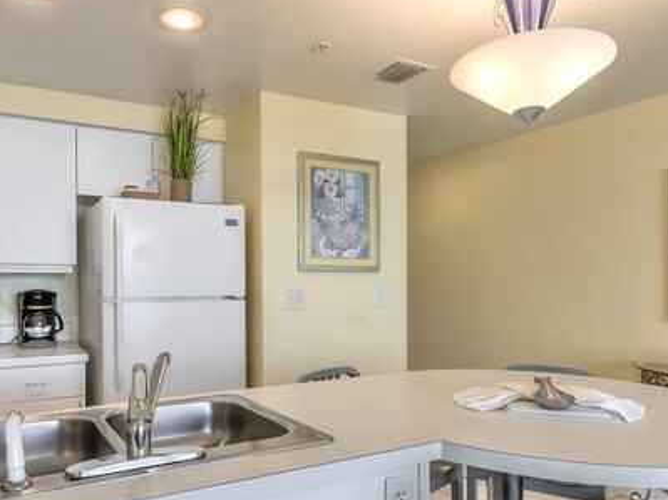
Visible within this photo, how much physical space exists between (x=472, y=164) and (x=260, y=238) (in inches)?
84.7

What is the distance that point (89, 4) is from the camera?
6.26 feet

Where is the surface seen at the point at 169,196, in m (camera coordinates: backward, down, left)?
(-2.79, -0.30, 0.92)

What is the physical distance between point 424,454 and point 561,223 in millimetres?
2881

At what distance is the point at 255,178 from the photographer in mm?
2865

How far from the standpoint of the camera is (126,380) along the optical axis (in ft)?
7.62

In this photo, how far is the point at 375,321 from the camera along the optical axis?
10.6 feet

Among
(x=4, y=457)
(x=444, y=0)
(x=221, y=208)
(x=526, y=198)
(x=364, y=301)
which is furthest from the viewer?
(x=526, y=198)

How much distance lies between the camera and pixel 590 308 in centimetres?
343

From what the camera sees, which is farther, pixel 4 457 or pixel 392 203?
pixel 392 203

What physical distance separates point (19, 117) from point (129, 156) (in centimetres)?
60

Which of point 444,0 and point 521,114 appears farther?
point 444,0

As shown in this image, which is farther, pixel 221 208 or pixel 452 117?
pixel 452 117

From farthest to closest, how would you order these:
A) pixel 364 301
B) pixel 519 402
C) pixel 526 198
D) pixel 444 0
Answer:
1. pixel 526 198
2. pixel 364 301
3. pixel 444 0
4. pixel 519 402

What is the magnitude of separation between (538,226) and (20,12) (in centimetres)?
326

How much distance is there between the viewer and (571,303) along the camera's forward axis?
11.6 ft

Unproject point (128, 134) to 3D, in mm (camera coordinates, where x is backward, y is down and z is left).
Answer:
(-2924, -671, 1206)

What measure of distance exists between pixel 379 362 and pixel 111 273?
5.57 ft

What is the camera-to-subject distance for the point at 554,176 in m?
3.67

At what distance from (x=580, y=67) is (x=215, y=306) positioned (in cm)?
184

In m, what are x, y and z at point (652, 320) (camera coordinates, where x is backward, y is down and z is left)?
(-3.14, 0.41, -1.75)

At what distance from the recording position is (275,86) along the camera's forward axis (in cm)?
277

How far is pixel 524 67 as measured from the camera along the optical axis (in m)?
1.55
